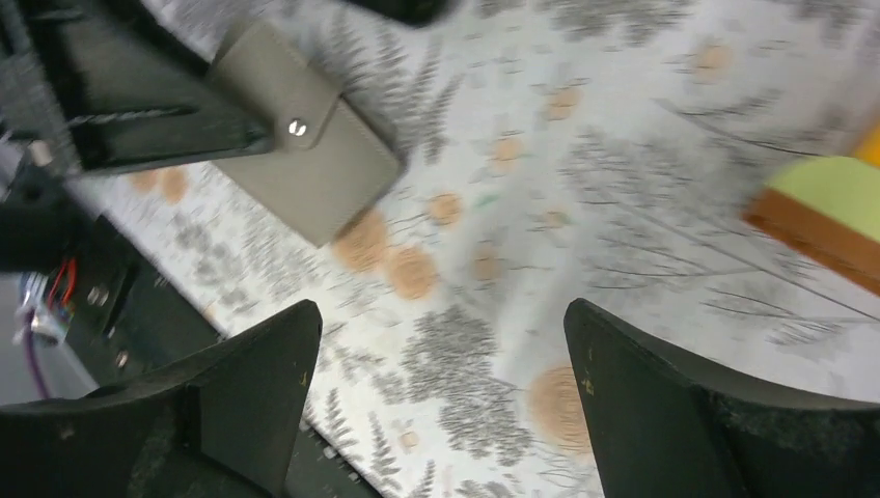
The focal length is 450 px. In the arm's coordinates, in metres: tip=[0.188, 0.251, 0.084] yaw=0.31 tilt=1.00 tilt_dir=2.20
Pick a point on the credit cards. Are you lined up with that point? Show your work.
Credit cards: at (830, 213)
Spot straight below the gripper: (514, 298)
Offset right in the image ≈ 0.115 m
Offset up in the image ≈ 0.029 m
Image right, in the arm's axes = (cos(yaw), sin(yaw)) = (cos(0.31), sin(0.31)) = (0.952, 0.305)
Image up, in the arm's axes = (-sin(yaw), cos(yaw)) = (-0.305, 0.952)
Move = offset right * image right + offset up * image up = 0.115 * (0.952, 0.305) + 0.029 * (-0.305, 0.952) = (0.101, 0.063) m
New position = tip + move = (0.188, 0.251) + (0.101, 0.063) = (0.289, 0.314) m
Length of the move = sqrt(0.101^2 + 0.063^2) = 0.119 m
Lined up (within 0.02 m)? 0.119 >= 0.02, so no
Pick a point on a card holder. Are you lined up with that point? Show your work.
Card holder: at (311, 156)
Spot straight below the gripper: (514, 298)
Offset right in the image ≈ -0.096 m
Offset up in the image ≈ 0.074 m
Image right, in the arm's axes = (cos(yaw), sin(yaw)) = (cos(0.31), sin(0.31)) = (0.952, 0.305)
Image up, in the arm's axes = (-sin(yaw), cos(yaw)) = (-0.305, 0.952)
Move = offset right * image right + offset up * image up = -0.096 * (0.952, 0.305) + 0.074 * (-0.305, 0.952) = (-0.114, 0.041) m
New position = tip + move = (0.188, 0.251) + (-0.114, 0.041) = (0.074, 0.292) m
Length of the move = sqrt((-0.114)^2 + 0.041^2) = 0.121 m
Lined up (within 0.02 m)? 0.121 >= 0.02, so no
